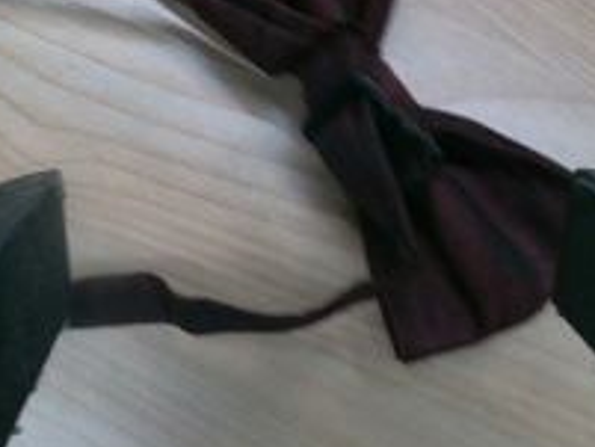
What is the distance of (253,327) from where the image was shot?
0.505 ft

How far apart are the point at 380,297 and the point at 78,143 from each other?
0.080 m

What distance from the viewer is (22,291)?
3.18 inches

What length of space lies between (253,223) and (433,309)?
4.7 centimetres

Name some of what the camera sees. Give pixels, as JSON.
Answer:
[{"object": "dark red bow tie", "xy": [386, 137]}]

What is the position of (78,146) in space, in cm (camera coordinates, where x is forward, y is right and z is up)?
(14.9, -5.2, 1.8)

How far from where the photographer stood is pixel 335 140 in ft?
0.474

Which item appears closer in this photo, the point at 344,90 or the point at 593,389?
the point at 344,90

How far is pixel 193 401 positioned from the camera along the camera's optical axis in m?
0.154

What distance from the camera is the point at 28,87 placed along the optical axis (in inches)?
5.83

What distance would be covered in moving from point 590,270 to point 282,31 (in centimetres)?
8.8

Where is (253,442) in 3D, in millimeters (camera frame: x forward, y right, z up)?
(155, -11, -52)

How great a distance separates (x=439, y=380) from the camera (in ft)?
0.517

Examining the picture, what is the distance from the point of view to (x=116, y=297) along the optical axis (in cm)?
15.1

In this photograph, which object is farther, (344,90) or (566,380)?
(566,380)

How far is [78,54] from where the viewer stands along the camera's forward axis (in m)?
0.148
